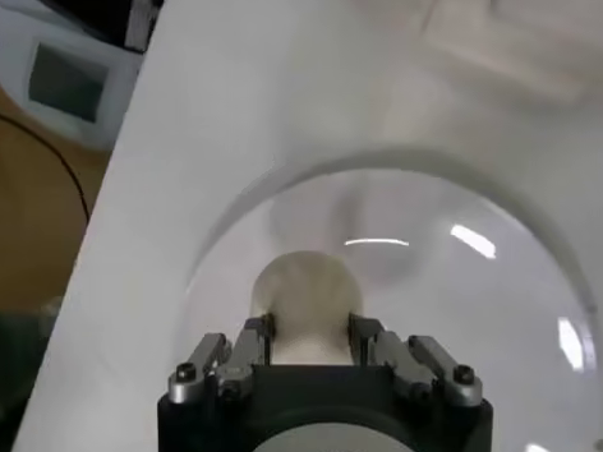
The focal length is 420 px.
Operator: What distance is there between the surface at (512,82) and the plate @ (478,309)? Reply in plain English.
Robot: About 0.178 meters.
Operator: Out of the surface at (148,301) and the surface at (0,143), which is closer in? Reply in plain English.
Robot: The surface at (148,301) is closest.
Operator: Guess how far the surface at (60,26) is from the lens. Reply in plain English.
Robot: Roughly 0.841 meters from the viewpoint.
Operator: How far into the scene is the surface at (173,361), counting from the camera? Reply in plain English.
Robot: The surface at (173,361) sits about 0.312 meters away.
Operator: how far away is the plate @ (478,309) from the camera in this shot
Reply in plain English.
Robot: I'd say 0.322 meters.
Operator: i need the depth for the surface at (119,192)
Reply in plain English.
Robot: Looks like 0.343 meters.
